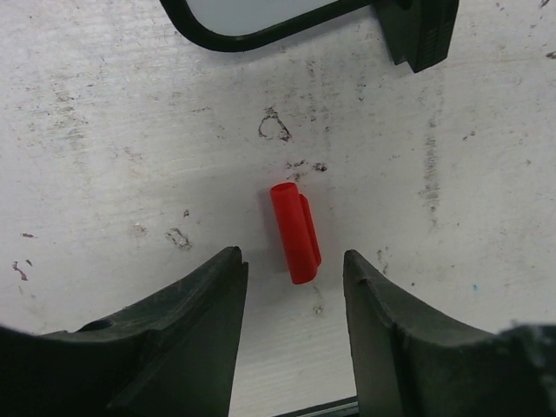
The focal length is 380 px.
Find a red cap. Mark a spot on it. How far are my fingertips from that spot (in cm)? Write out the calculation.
Where the fingertips would meet: pixel (291, 256), depth ~ 14.9 cm
Red cap: pixel (289, 201), depth ~ 14.8 cm
Ahead = object depth - fingertip depth = 14.8 - 14.9 = -0.1 cm
Right of the fingertips ~ -0.1 cm
Down from the fingertips ~ -2.1 cm
Total distance = sqrt(ahead**2 + right**2 + down**2) = sqrt((-0.1)**2 + (-0.1)**2 + (-2.1)**2) = 2.1 cm
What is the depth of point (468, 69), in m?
0.15
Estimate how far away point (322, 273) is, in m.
0.17
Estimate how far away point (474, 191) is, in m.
0.17
